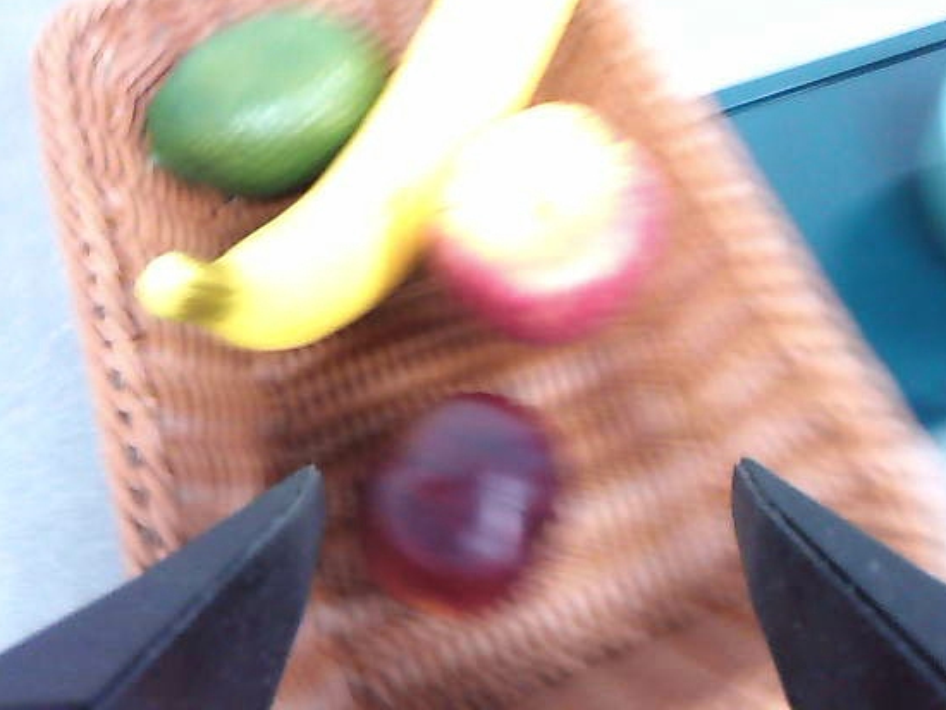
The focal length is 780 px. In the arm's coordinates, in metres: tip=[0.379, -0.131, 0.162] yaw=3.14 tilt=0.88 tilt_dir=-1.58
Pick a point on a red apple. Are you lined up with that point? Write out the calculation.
Red apple: pixel (549, 227)
Going straight down, the gripper lands at: (536, 579)
Offset right in the picture ~ 0.005 m
Offset up in the picture ~ 0.090 m
Picture right, in the arm's axes = (cos(yaw), sin(yaw)) = (cos(3.14), sin(3.14)) = (-1.000, 0.002)
Picture up, in the arm's axes = (-sin(yaw), cos(yaw)) = (-0.002, -1.000)
Move = offset right * picture right + offset up * picture up = 0.005 * (-1.000, 0.002) + 0.090 * (-0.002, -1.000) = (-0.005, -0.090) m
Target = tip + move = (0.379, -0.131) + (-0.005, -0.090) = (0.374, -0.221) m
Distance to move = sqrt((-0.005)**2 + (-0.090)**2) = 0.090 m
Lined up (within 0.02 m)? 0.090 >= 0.02, so no
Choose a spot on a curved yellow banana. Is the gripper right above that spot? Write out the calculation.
Curved yellow banana: pixel (320, 263)
Going straight down, the gripper lands at: (536, 579)
Offset right in the picture ~ -0.061 m
Offset up in the picture ~ 0.087 m
Picture right, in the arm's axes = (cos(yaw), sin(yaw)) = (cos(3.14), sin(3.14)) = (-1.000, 0.002)
Picture up, in the arm's axes = (-sin(yaw), cos(yaw)) = (-0.002, -1.000)
Move = offset right * picture right + offset up * picture up = -0.061 * (-1.000, 0.002) + 0.087 * (-0.002, -1.000) = (0.061, -0.087) m
Target = tip + move = (0.379, -0.131) + (0.061, -0.087) = (0.440, -0.218) m
Distance to move = sqrt(0.061**2 + (-0.087)**2) = 0.106 m
Lined up (within 0.02 m)? 0.106 >= 0.02, so no
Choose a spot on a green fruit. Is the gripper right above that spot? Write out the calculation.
Green fruit: pixel (255, 109)
Going straight down, the gripper lands at: (536, 579)
Offset right in the picture ~ -0.088 m
Offset up in the picture ~ 0.143 m
Picture right, in the arm's axes = (cos(yaw), sin(yaw)) = (cos(3.14), sin(3.14)) = (-1.000, 0.002)
Picture up, in the arm's axes = (-sin(yaw), cos(yaw)) = (-0.002, -1.000)
Move = offset right * picture right + offset up * picture up = -0.088 * (-1.000, 0.002) + 0.143 * (-0.002, -1.000) = (0.088, -0.143) m
Target = tip + move = (0.379, -0.131) + (0.088, -0.143) = (0.467, -0.274) m
Distance to move = sqrt(0.088**2 + (-0.143)**2) = 0.168 m
Lined up (within 0.02 m)? 0.168 >= 0.02, so no
